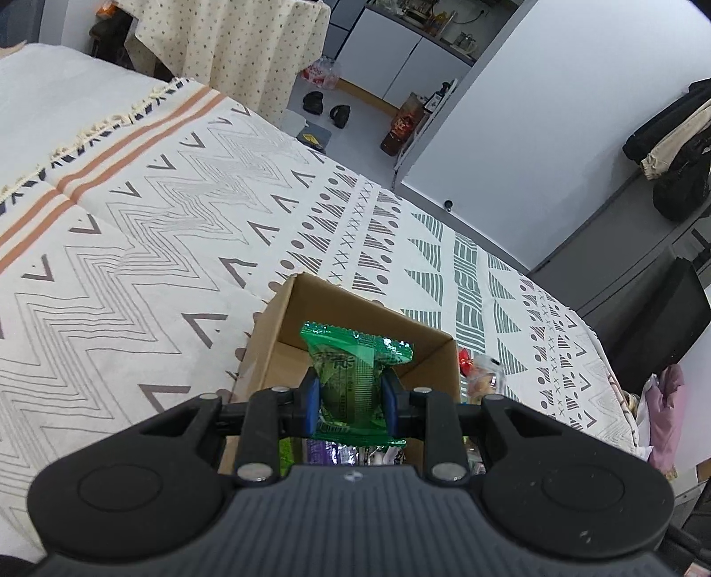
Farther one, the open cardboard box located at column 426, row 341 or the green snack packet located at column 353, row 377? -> That would be the open cardboard box.
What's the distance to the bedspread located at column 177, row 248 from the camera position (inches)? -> The bedspread located at column 177, row 248 sits about 12.6 in away.
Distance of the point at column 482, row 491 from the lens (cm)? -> Somewhere near 5.2 cm.
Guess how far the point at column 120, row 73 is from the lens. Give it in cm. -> Depth: 45.5 cm.
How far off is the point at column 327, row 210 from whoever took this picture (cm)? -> It's 49.3 cm away.
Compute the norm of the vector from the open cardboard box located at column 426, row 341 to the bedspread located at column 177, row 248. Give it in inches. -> Estimated: 10.7 in.
